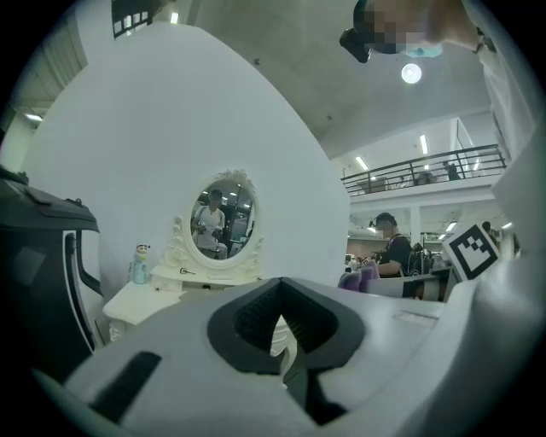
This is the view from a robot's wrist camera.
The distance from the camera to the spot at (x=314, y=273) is 1.34 m.
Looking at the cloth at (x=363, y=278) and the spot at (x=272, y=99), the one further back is the spot at (x=272, y=99).
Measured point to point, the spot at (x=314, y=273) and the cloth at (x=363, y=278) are 1.34 m apart.
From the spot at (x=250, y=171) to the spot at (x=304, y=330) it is 1.03 m.
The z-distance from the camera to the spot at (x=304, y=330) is 0.07 m.
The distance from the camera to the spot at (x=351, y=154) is 4.24 m.
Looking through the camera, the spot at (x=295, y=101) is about 3.34 m away.
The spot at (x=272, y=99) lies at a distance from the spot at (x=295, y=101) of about 3.32 m.
